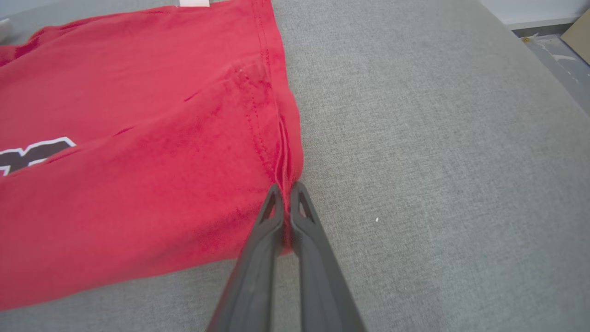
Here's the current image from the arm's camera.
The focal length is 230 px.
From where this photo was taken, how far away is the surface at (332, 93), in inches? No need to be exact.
7 inches.
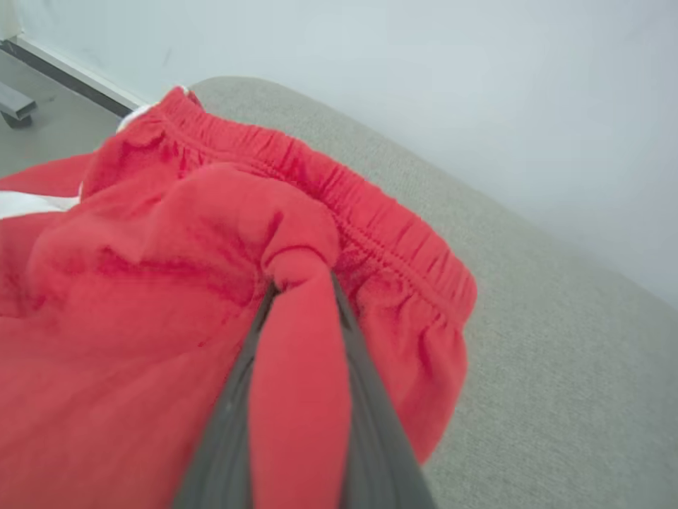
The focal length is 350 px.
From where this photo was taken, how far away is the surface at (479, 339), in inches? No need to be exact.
9 inches.
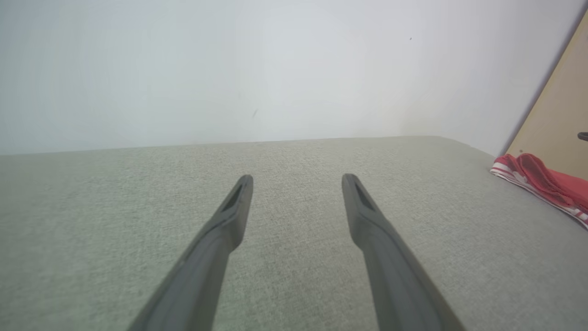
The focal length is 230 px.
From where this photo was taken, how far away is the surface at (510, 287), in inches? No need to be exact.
6 inches.
